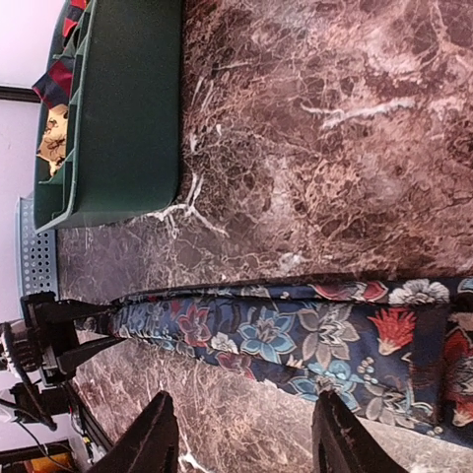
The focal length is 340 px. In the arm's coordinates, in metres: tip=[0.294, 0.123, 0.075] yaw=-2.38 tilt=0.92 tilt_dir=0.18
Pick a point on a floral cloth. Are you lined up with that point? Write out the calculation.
Floral cloth: pixel (455, 360)
Going straight down, the gripper lands at: (339, 363)
Gap right in the picture ≈ 0.047 m
Gap up in the picture ≈ 0.009 m
Picture right, in the arm's axes = (cos(yaw), sin(yaw)) = (cos(-2.38), sin(-2.38)) = (-0.724, -0.690)
Picture up, in the arm's axes = (-sin(yaw), cos(yaw)) = (0.690, -0.724)
Move = gap right × picture right + gap up × picture up = 0.047 × (-0.724, -0.690) + 0.009 × (0.690, -0.724) = (-0.028, -0.039) m
Goal = tip + move = (0.294, 0.123) + (-0.028, -0.039) = (0.266, 0.084) m
Length of the move = √((-0.028)² + (-0.039)²) = 0.048 m
Lined up (within 0.02 m)? 0.048 ≥ 0.02, so no
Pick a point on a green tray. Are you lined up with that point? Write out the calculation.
Green tray: pixel (118, 174)
Going straight down, the gripper lands at: (339, 363)
Gap right in the picture ≈ -0.139 m
Gap up in the picture ≈ 0.094 m
Picture right, in the arm's axes = (cos(yaw), sin(yaw)) = (cos(-2.38), sin(-2.38)) = (-0.724, -0.690)
Picture up, in the arm's axes = (-sin(yaw), cos(yaw)) = (0.690, -0.724)
Move = gap right × picture right + gap up × picture up = -0.139 × (-0.724, -0.690) + 0.094 × (0.690, -0.724) = (0.165, 0.028) m
Goal = tip + move = (0.294, 0.123) + (0.165, 0.028) = (0.459, 0.151) m
Length of the move = √(0.165² + 0.028²) = 0.167 m
Lined up (within 0.02 m)? 0.167 ≥ 0.02, so no
